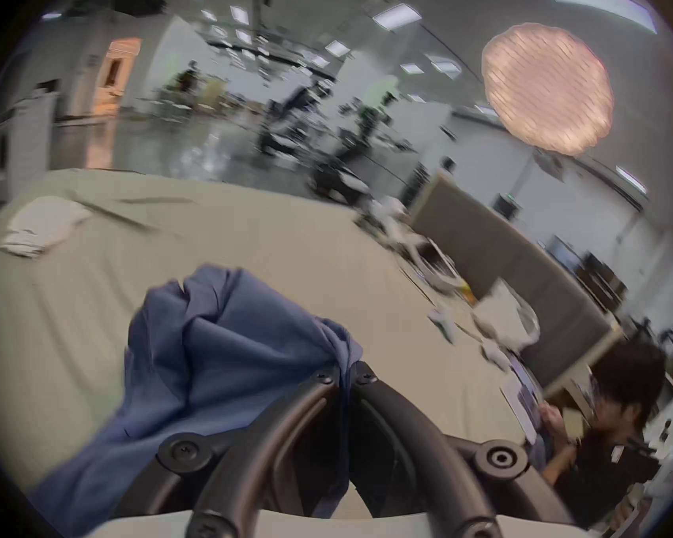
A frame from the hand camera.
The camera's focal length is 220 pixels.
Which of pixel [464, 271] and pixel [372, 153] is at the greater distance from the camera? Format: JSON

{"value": "pixel [372, 153]"}

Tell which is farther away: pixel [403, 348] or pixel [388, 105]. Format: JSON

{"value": "pixel [388, 105]"}

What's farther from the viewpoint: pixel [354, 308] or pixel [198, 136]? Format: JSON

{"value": "pixel [198, 136]"}

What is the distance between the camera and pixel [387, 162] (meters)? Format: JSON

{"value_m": 3.13}

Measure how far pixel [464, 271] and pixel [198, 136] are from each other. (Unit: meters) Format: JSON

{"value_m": 4.49}

